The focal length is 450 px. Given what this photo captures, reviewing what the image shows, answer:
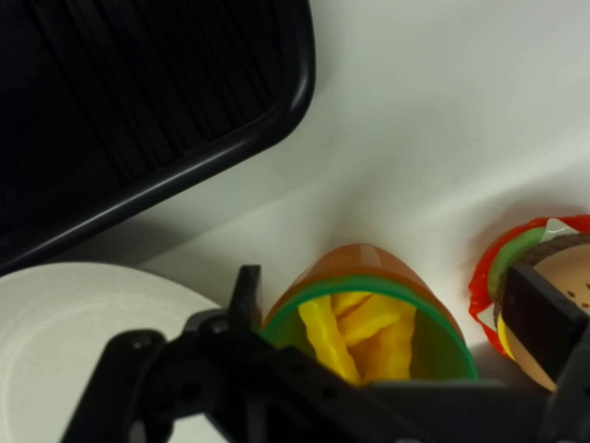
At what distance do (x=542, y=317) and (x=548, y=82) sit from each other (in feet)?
0.41

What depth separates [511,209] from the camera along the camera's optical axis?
0.22 m

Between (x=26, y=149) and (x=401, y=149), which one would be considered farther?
(x=26, y=149)

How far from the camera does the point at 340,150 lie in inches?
8.99

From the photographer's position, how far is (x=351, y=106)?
0.22 m

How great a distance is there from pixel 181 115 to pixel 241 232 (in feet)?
0.23

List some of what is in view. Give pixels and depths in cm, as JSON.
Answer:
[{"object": "cup", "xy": [364, 261], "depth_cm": 19.4}]

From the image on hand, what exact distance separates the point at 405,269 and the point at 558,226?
0.230ft

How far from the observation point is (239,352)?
10.3 cm

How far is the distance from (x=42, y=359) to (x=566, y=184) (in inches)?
11.98

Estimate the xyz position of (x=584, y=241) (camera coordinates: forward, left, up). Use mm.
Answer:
(190, -121, -8)

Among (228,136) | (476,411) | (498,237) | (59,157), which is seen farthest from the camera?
(59,157)

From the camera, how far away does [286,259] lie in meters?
0.25

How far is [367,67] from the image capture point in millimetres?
217

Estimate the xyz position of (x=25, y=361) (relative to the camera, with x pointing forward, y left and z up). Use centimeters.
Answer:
(27.0, 16.1, -8.4)

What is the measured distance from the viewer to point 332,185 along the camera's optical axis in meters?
0.23

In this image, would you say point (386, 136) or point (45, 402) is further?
point (45, 402)

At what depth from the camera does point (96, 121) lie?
9.46 inches
